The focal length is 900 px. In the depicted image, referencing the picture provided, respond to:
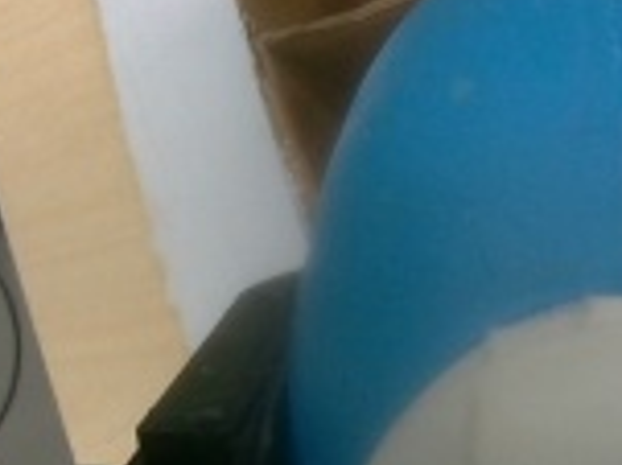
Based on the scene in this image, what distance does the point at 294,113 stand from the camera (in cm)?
25.4

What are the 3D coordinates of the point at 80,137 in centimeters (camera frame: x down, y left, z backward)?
(-4.6, 11.0, -47.5)

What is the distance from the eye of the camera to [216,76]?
0.44 m

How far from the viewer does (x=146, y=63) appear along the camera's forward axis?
452mm

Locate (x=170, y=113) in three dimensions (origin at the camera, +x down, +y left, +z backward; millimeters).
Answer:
(-56, 63, -448)

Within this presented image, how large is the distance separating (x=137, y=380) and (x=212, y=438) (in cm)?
40.4

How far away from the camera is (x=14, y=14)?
0.49 meters

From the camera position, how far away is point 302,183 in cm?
24.8

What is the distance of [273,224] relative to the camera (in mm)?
429

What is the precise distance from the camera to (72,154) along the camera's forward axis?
1.566ft

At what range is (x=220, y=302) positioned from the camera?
44.0 centimetres

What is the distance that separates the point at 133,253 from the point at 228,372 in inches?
15.32

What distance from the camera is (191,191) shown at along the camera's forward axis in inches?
17.52

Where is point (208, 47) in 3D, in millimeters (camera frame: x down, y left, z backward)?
(-86, 45, -440)
